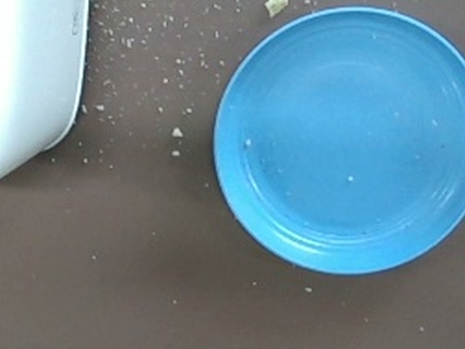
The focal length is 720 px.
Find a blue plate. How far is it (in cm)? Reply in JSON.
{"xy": [353, 130], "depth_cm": 53.4}
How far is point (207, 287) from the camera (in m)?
0.586
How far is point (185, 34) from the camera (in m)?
0.530
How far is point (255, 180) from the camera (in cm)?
55.0
